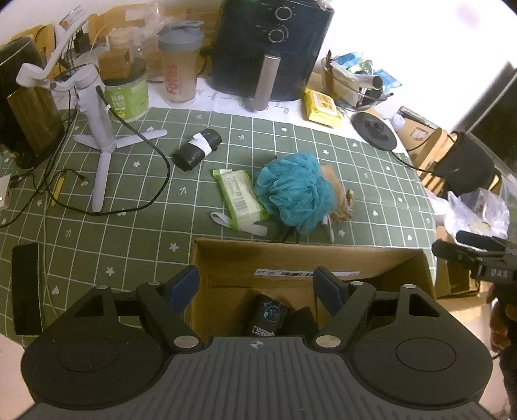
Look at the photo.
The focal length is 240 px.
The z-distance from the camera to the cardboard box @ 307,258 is 22.6 cm.
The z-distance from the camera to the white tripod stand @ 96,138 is 33.2 cm.
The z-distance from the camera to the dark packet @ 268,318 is 29.9 cm.
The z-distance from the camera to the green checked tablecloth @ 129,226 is 34.6 cm.
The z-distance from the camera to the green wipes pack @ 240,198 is 38.8 cm.
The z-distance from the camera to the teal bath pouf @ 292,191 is 33.7 cm.
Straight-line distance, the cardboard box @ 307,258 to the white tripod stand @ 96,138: 38.3 cm.
